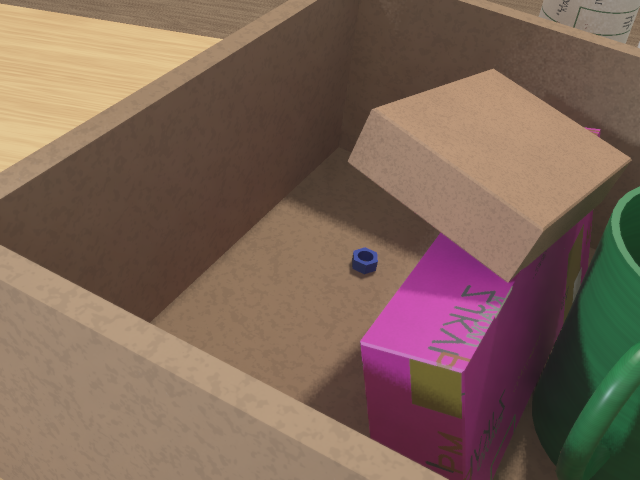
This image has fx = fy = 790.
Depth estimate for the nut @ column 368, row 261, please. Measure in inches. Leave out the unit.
16.6
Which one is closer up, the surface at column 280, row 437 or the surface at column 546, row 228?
surface at column 280, row 437
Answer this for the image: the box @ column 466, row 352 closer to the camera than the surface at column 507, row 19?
yes
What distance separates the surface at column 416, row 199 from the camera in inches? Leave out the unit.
11.9
